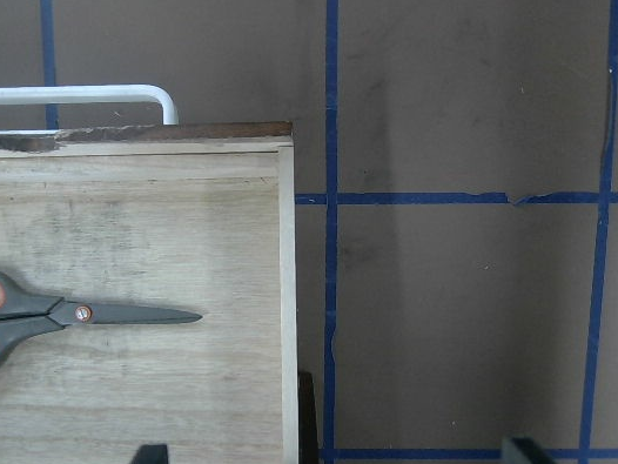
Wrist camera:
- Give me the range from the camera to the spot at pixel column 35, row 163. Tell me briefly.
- 13.4 inches.
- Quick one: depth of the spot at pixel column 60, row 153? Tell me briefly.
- Around 13.2 inches.
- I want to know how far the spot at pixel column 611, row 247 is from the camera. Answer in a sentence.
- That's 19.2 inches.
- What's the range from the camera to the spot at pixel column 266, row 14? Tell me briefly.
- Approximately 18.2 inches.
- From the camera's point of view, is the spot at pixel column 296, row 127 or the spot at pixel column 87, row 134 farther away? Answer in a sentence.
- I think the spot at pixel column 296, row 127.
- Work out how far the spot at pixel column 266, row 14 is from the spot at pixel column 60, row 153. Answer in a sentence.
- It comes to 8.6 inches.
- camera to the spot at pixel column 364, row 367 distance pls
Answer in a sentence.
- I'd estimate 19.5 inches.
